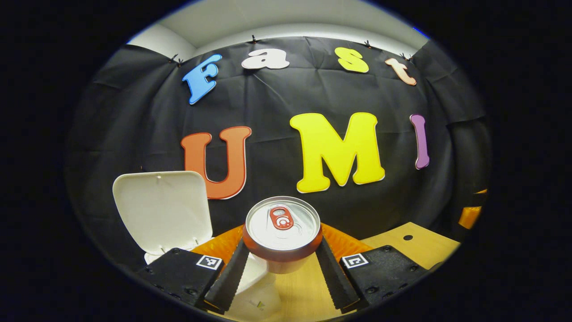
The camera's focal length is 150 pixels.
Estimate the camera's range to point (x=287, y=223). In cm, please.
10.5 centimeters
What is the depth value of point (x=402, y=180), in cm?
44.5 centimeters
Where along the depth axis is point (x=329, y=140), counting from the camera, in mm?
451 millimeters
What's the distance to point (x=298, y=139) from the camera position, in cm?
45.9 centimeters
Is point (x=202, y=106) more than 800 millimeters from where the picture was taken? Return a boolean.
False
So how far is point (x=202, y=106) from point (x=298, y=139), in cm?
44.3 centimeters
